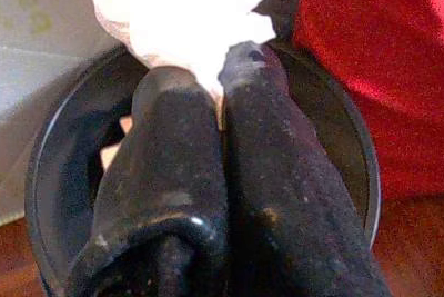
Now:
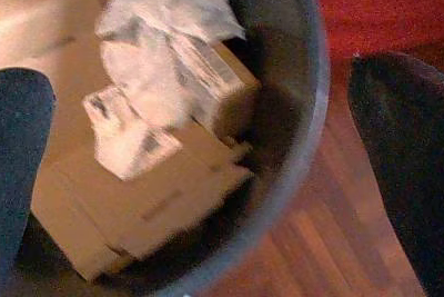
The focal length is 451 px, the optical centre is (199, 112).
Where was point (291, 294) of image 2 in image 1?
out of view
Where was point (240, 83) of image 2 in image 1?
hidden
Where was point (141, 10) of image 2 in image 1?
hidden
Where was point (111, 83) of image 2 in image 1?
hidden
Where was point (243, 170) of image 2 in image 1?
hidden
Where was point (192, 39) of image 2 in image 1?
hidden
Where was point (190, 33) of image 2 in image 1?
hidden
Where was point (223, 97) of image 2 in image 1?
hidden
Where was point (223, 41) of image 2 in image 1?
hidden
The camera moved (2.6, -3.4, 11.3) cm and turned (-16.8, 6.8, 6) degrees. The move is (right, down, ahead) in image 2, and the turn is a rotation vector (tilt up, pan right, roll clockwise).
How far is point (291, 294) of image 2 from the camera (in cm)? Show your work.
In image 1: out of view, so can't triangulate
Depth by eye ≈ 52.4 cm
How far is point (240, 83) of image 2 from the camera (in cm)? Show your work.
In image 1: hidden, so can't triangulate
Depth by eye ≈ 33.1 cm
